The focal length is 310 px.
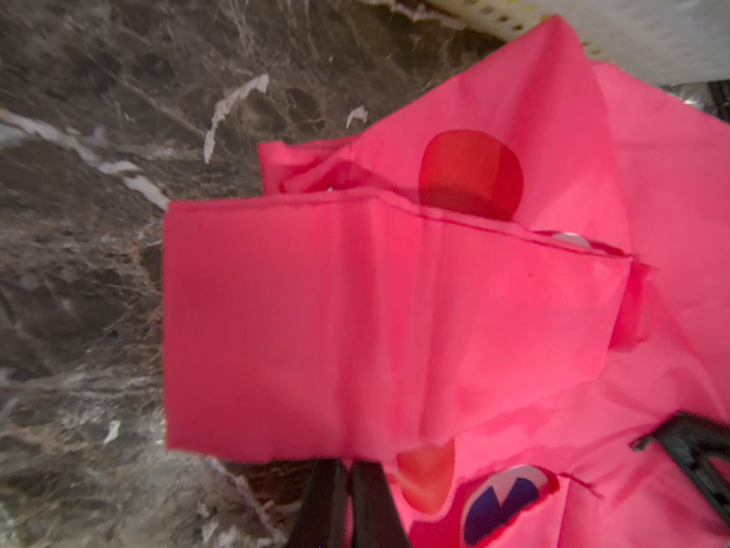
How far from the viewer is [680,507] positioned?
5.81 inches

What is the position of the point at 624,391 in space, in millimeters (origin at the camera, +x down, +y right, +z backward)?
(50, 119, -147)

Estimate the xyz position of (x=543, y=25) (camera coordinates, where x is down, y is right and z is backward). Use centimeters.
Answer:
(-7.5, 5.7, -10.1)

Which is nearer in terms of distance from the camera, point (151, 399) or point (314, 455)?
point (314, 455)

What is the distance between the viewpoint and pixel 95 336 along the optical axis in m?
0.106

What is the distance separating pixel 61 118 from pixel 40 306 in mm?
59

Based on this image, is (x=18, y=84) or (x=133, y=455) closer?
(x=18, y=84)

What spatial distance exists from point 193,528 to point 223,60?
18.2 centimetres

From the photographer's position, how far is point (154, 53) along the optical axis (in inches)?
4.13

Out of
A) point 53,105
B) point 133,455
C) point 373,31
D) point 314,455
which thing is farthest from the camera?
point 373,31

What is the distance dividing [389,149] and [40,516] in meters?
0.172

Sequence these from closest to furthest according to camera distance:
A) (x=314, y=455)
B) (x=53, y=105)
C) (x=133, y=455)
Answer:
1. (x=314, y=455)
2. (x=53, y=105)
3. (x=133, y=455)

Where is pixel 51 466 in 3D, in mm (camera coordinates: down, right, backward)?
(65, -113, -105)

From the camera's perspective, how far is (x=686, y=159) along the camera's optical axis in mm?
136

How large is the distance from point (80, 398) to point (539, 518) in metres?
0.203

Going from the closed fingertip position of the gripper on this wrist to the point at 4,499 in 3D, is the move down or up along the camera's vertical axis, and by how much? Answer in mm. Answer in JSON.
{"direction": "down", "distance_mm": 23}

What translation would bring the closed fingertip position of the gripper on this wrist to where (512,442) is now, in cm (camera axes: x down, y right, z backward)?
(1.9, 6.9, -4.2)

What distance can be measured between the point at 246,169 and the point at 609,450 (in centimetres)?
20.6

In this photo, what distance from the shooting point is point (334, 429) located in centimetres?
7.3

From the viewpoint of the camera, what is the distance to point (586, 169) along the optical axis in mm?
112

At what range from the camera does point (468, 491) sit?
12.9 cm

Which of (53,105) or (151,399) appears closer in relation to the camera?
(53,105)

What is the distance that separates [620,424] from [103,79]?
0.250m

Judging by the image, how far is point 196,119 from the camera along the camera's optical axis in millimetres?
113

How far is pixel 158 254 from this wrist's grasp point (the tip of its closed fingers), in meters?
0.095

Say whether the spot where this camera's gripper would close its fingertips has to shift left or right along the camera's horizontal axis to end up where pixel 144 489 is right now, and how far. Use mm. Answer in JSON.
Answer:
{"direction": "left", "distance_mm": 84}

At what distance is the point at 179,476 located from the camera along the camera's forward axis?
0.409ft
